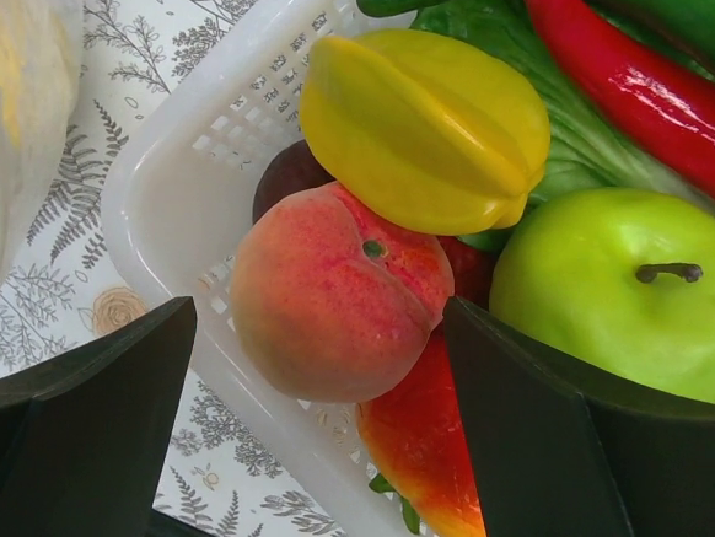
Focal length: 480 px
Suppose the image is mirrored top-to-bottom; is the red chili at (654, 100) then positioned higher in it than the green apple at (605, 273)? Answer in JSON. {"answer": "no"}
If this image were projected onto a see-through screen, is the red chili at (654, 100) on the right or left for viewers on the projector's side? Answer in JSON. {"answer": "right"}
